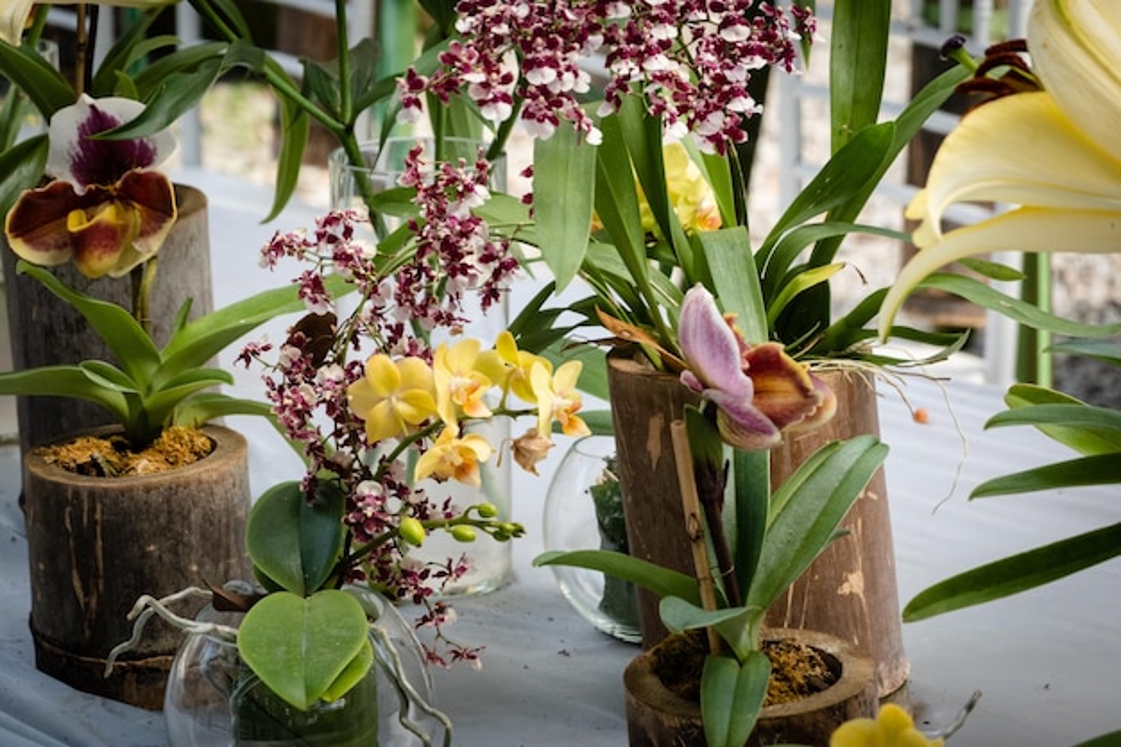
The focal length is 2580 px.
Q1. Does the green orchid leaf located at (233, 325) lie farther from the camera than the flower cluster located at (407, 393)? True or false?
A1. true

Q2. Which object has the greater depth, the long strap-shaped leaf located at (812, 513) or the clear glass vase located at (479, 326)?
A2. clear glass vase

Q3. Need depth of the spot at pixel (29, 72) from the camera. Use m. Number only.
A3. 1.593

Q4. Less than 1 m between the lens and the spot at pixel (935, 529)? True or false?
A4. false

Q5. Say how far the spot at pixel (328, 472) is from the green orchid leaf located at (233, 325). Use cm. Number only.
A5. 16.0

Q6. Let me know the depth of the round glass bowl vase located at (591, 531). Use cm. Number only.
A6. 154.5

